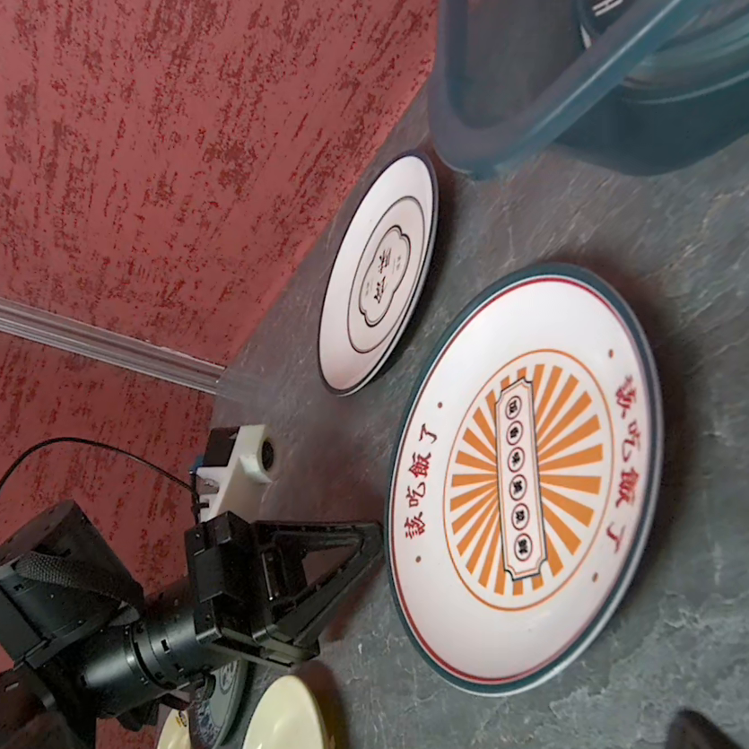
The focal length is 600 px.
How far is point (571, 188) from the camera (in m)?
0.307
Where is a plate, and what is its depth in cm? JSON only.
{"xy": [525, 474], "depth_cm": 27.4}
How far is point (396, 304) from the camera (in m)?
0.442
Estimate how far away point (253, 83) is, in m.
0.563
